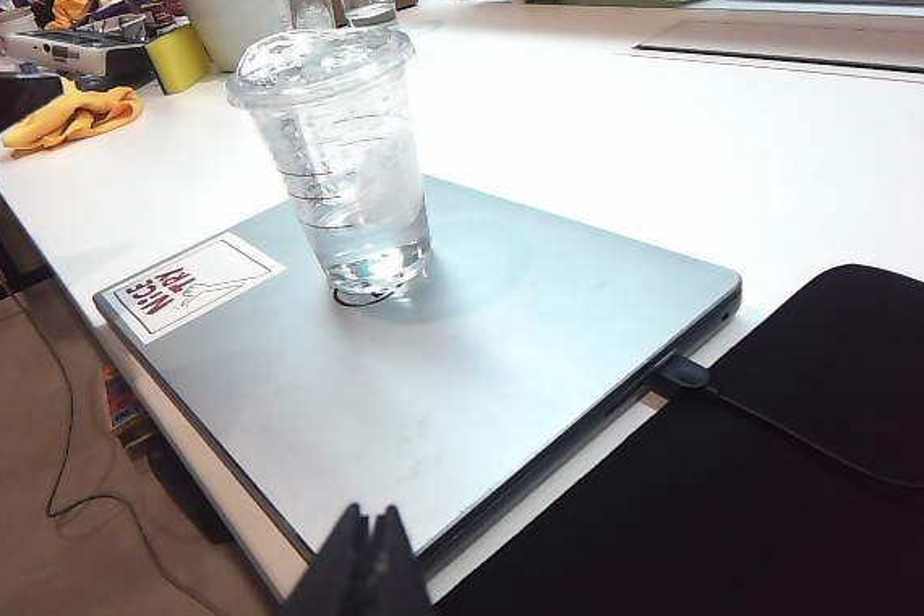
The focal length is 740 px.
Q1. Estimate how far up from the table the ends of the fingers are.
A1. 152 millimeters

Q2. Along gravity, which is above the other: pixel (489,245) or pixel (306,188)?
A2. Pixel (306,188)

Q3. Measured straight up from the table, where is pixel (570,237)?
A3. 22 millimeters

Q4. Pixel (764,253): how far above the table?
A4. 0 millimeters

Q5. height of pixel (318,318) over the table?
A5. 22 millimeters

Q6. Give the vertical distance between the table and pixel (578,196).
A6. 0 millimeters

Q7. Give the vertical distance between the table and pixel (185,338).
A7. 22 millimeters

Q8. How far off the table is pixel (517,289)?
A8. 22 millimeters

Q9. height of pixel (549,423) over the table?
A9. 22 millimeters

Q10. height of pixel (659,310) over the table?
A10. 22 millimeters

